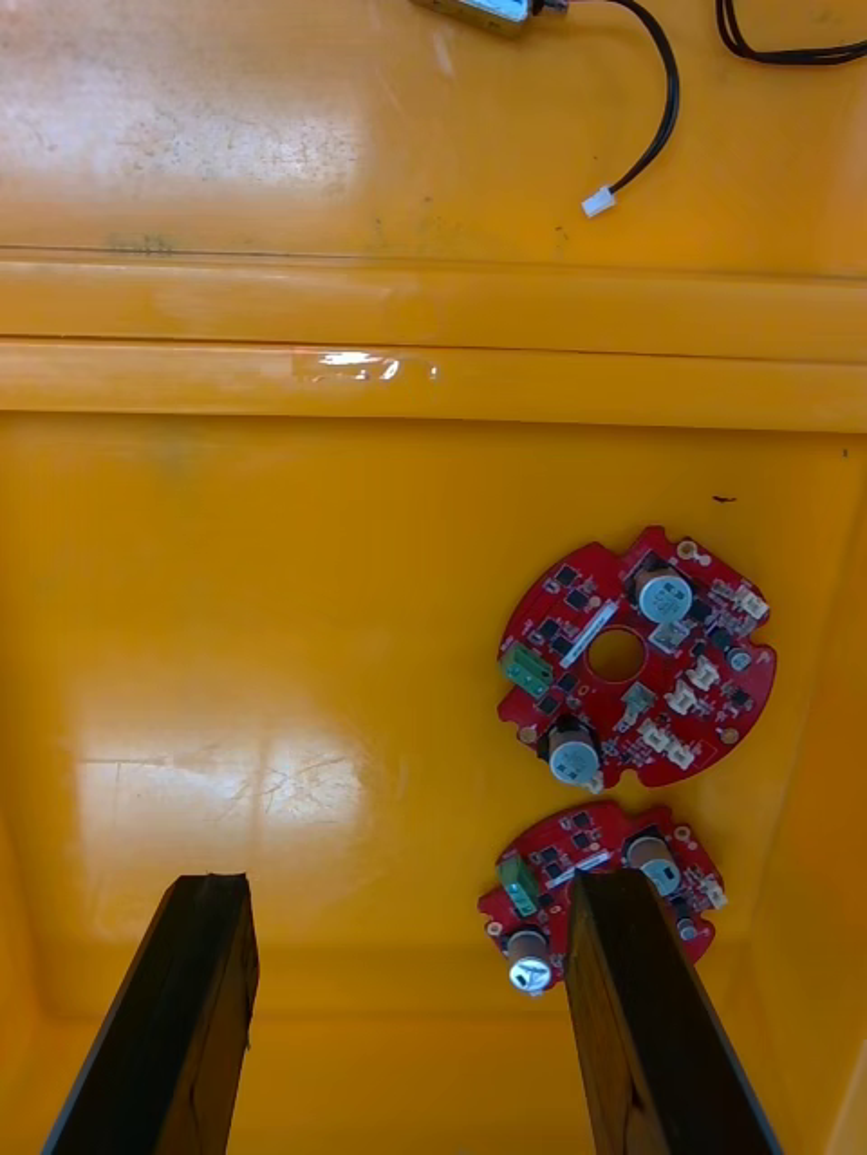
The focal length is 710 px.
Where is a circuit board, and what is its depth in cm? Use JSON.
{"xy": [699, 679], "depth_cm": 23.9}
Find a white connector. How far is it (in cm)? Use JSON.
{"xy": [600, 203], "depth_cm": 19.5}
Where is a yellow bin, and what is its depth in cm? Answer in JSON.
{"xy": [289, 387], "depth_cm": 15.3}
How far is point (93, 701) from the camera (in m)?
0.252
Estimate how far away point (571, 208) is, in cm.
20.0
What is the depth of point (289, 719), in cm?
25.6
